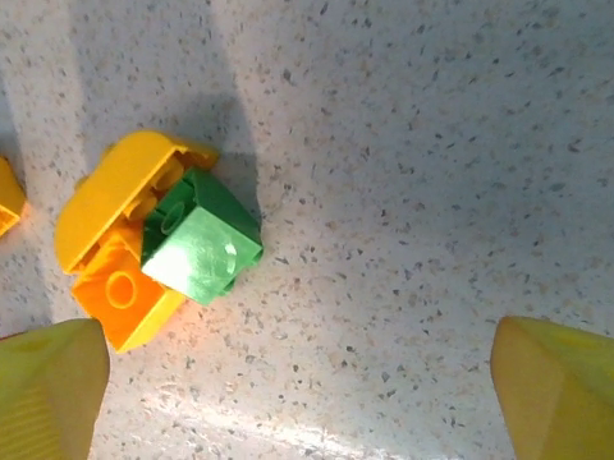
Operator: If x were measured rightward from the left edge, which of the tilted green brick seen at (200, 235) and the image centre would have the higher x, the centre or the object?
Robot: the centre
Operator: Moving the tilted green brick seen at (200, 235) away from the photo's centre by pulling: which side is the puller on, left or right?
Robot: left
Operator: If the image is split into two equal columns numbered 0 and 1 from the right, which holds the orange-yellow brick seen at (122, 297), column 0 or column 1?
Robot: column 1
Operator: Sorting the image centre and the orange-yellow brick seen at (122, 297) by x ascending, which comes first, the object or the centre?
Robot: the object
